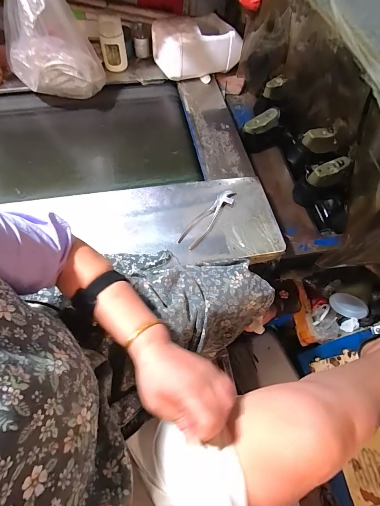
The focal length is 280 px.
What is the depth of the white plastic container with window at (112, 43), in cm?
90.1
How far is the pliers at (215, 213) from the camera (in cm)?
66.5
